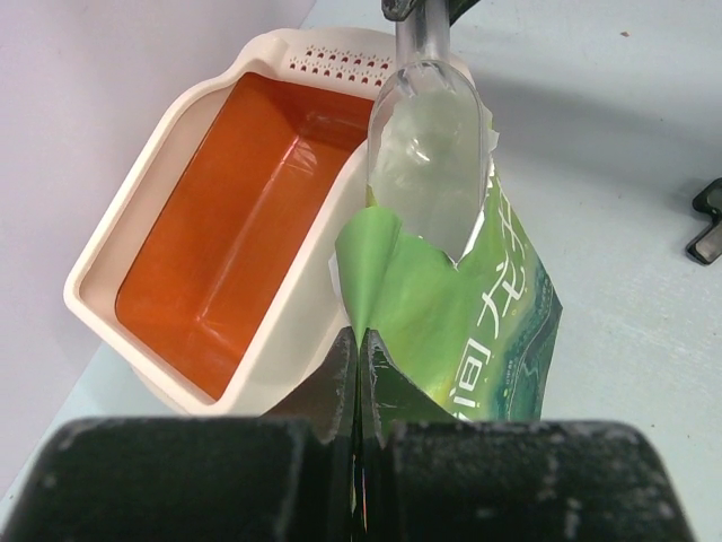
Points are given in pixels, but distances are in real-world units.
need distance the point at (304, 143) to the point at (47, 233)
Around 31.5 centimeters, point to point.
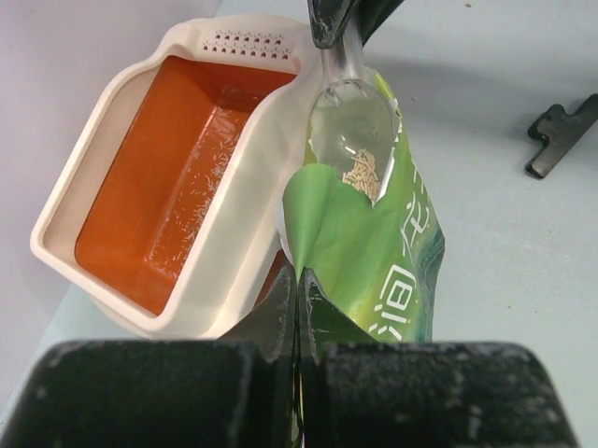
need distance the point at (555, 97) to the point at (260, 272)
Around 36.9 centimeters, point to point.
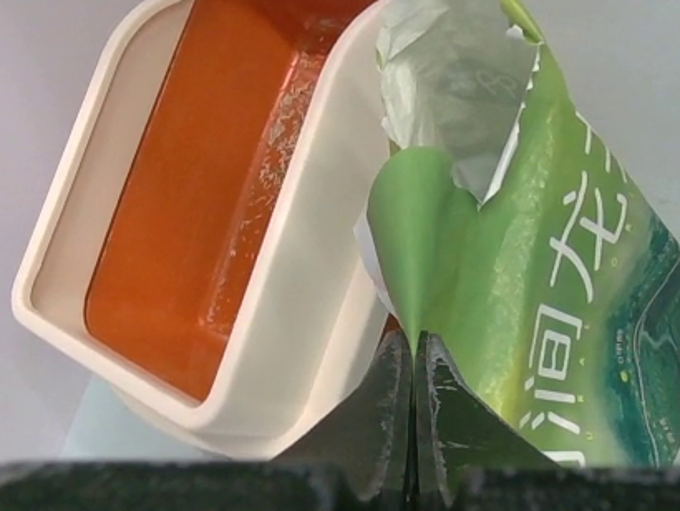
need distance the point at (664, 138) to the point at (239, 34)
Around 36.2 centimeters, point to point.
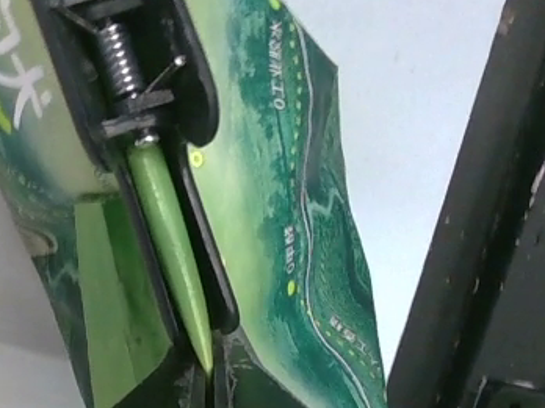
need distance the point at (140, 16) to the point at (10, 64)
Around 3.8 centimeters, point to point.
